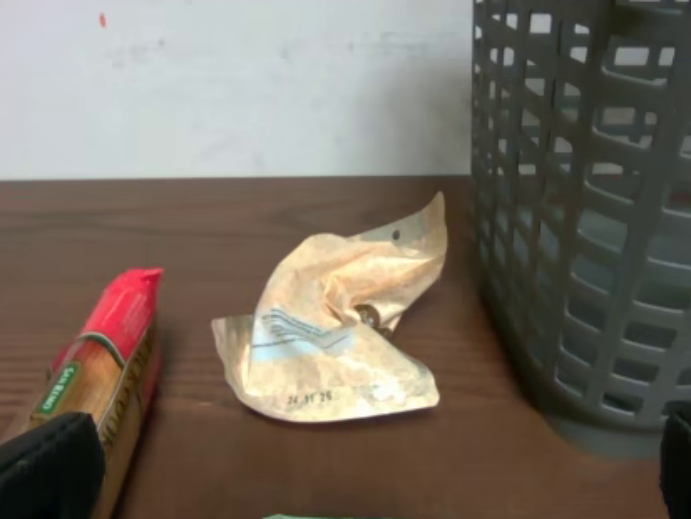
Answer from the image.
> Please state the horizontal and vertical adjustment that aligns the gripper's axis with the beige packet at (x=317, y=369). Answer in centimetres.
2.1 cm left, 11.7 cm down
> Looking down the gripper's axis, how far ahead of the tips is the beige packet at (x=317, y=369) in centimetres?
Approx. 17.1 cm
